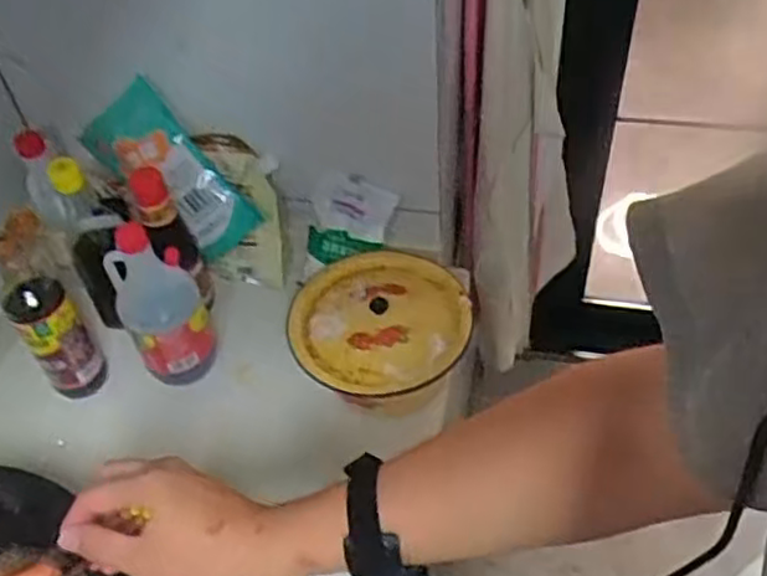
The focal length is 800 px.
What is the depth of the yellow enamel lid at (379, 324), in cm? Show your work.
Edges: (286, 324), (472, 324)
Actual span ~ 21.9 cm
Span in the image = 472 - 286 = 186 px
Depth = focal length * actual span / span in the image = 800 * 21.9 / 186 = 94.2 cm
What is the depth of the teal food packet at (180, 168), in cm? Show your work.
Edges: (107, 106), (240, 243)
Actual span ~ 24.7 cm
Span in the image = sqrt((240 - 107)**2 + (243 - 106)**2) = 191 px
Depth = focal length * actual span / span in the image = 800 * 24.7 / 191 = 103.5 cm
